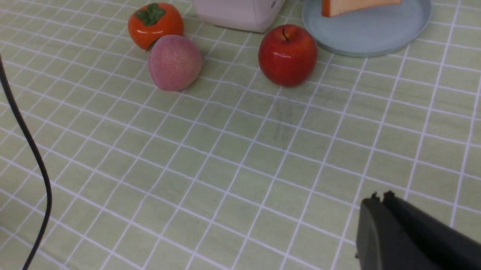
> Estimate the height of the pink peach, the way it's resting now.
76 mm
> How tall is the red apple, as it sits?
71 mm
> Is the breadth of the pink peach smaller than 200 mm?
Yes
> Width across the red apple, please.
78 mm
